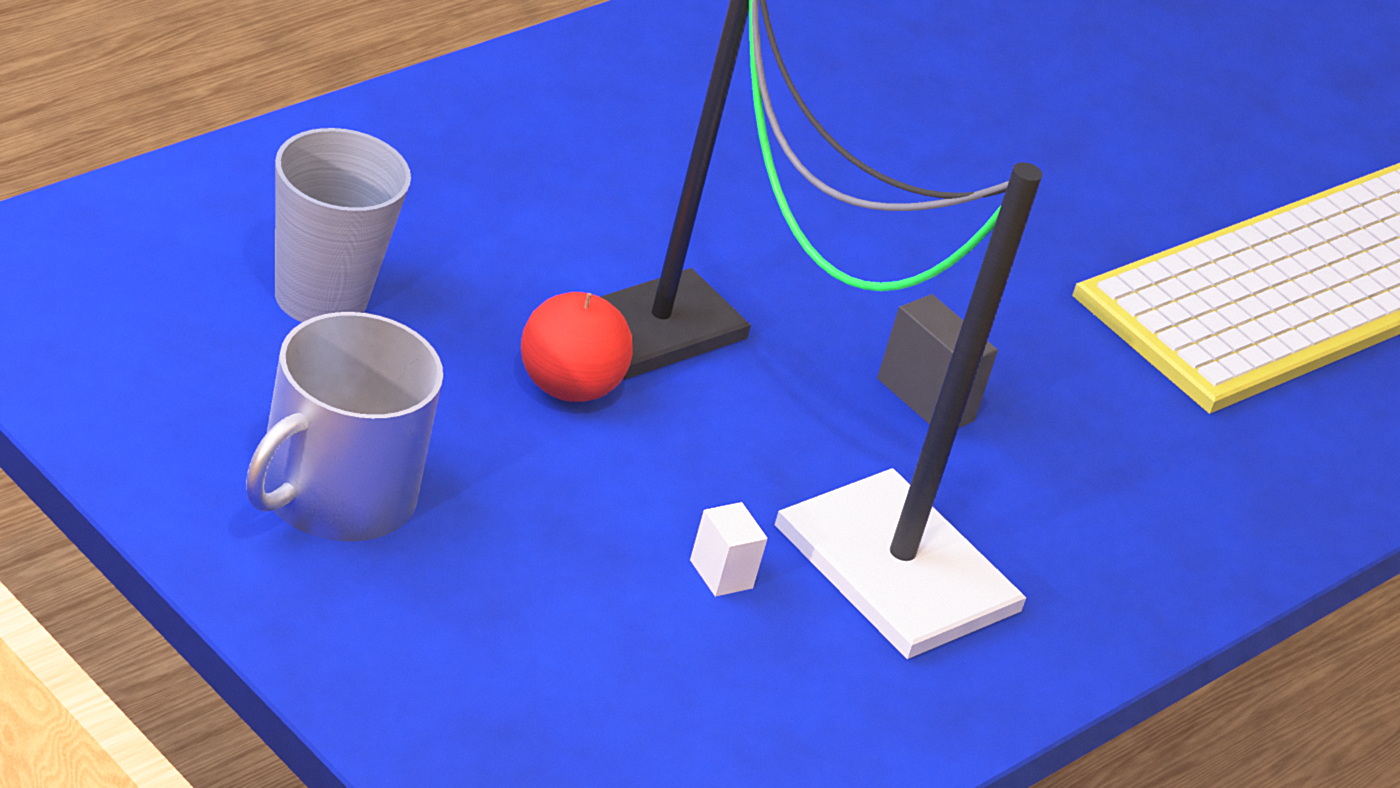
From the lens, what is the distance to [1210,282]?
2297 mm

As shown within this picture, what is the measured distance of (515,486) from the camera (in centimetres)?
202.2

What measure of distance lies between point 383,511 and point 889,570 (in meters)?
0.30

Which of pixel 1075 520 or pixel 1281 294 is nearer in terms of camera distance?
pixel 1075 520

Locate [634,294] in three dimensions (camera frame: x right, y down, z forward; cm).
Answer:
(-4.1, -6.2, 216.0)

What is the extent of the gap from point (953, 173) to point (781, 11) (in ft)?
0.66

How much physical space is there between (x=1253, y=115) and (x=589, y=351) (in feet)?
2.18

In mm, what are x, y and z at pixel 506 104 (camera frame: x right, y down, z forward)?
(-129, -193, 2315)

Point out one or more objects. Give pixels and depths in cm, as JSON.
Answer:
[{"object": "mug", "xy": [340, 450], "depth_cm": 191.4}, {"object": "box", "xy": [928, 357], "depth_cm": 212.7}]

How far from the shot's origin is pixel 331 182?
6.900ft

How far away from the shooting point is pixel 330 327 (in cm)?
196.4

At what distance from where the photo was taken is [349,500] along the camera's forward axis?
1.94 meters

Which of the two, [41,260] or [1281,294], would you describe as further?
[1281,294]

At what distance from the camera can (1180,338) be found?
2.24 m

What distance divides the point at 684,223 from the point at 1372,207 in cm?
56.4

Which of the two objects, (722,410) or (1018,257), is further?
(1018,257)

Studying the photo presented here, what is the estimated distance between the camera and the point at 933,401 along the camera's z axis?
7.006 ft

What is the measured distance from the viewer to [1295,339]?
226.5 centimetres
